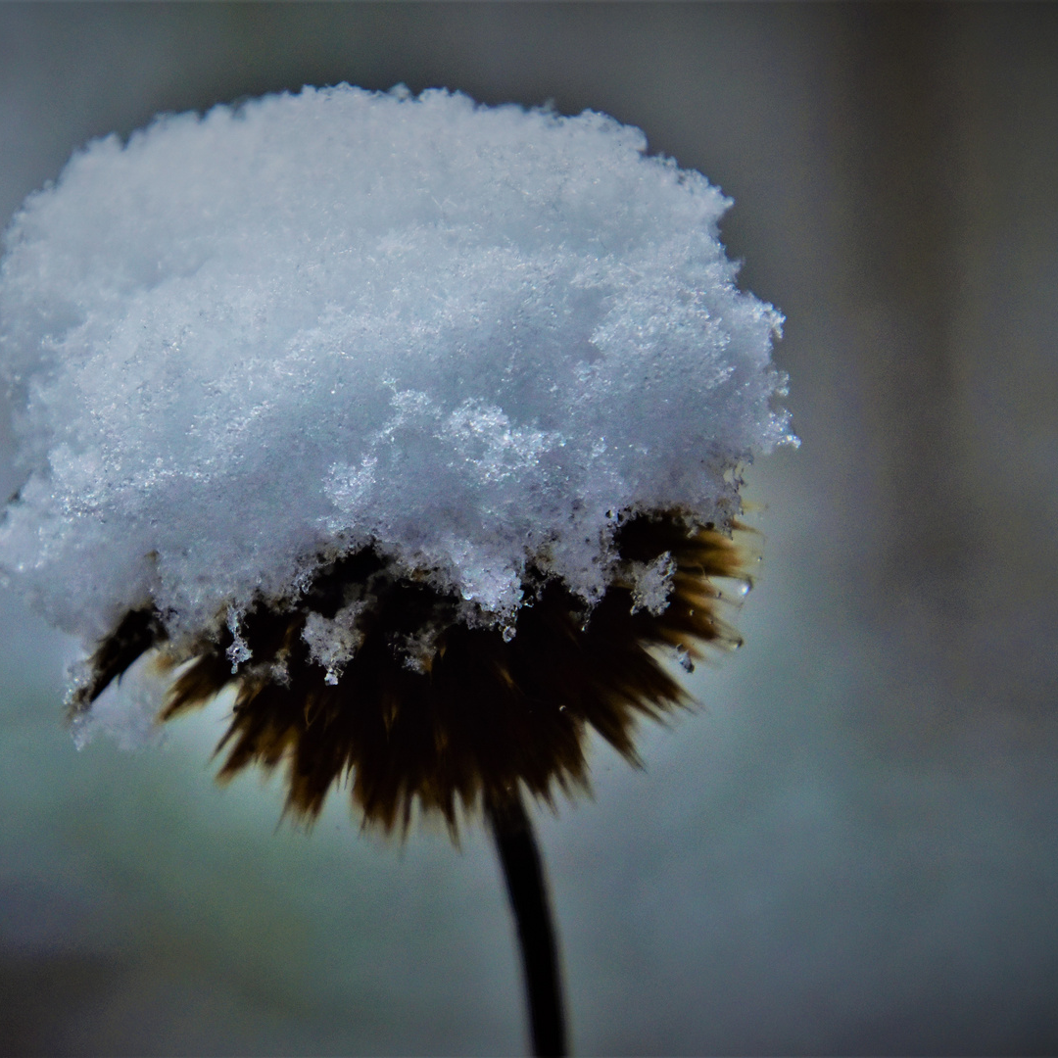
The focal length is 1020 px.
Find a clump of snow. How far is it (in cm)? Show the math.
Location: (363, 355)
Edges: (14, 395), (780, 321)
Size in the image = sqrt((780 - 14)^2 + (395 - 321)^2) = 770 px
Real size ≈ 3.0 cm
Depth = focal length * real size / size in the image = 1020 * 3.0 / 770 = 4.0 cm
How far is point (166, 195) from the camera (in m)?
0.05
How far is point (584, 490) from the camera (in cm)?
3.8
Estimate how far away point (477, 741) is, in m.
0.05
